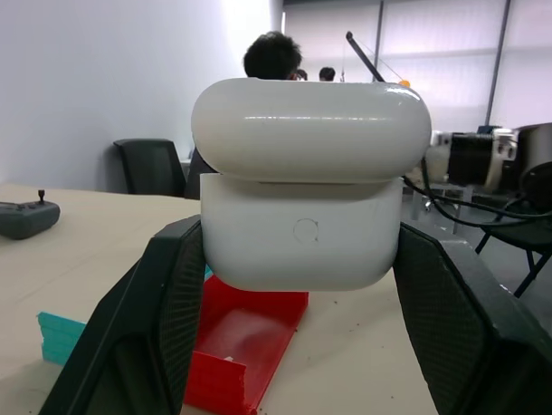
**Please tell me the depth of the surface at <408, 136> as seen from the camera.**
76 millimetres

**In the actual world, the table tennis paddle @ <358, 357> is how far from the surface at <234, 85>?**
not visible

